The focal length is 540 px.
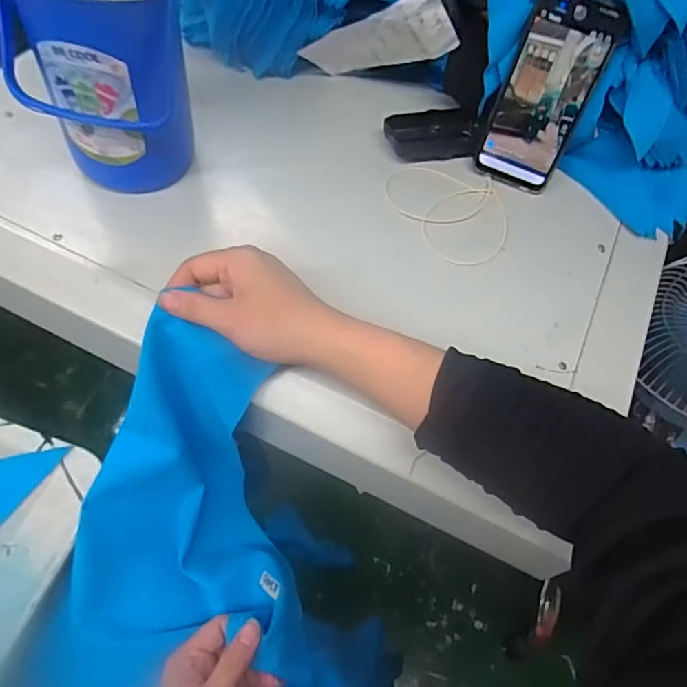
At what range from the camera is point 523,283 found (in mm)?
477

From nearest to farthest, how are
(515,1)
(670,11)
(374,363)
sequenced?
(374,363) < (670,11) < (515,1)

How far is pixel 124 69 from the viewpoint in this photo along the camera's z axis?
39.9cm

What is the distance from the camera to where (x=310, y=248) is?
476mm

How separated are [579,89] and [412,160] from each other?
162 millimetres

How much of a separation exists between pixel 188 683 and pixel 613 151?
0.594 m

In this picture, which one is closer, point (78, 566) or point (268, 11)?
point (78, 566)

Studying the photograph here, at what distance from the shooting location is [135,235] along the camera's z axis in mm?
474

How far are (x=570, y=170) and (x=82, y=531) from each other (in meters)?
0.573

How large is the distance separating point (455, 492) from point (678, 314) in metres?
0.472

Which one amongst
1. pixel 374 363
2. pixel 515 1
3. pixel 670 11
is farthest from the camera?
pixel 515 1

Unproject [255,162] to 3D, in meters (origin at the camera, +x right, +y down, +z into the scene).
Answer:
(-0.083, -0.174, 0.528)

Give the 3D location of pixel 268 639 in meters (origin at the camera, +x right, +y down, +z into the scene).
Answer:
(-0.056, 0.224, 0.403)

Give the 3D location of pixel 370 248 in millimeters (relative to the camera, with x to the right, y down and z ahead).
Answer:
(25, -84, 482)

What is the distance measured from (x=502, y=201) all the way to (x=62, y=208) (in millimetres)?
403

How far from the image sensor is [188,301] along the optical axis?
0.371 m

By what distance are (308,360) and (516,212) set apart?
11.42 inches

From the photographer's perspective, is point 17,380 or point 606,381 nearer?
point 606,381

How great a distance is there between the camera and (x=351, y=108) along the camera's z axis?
58.2cm

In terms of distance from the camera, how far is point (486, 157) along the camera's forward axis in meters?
0.535

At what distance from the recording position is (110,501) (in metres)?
0.467

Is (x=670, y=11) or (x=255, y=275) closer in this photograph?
(x=255, y=275)

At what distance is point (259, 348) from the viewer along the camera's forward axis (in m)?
0.355
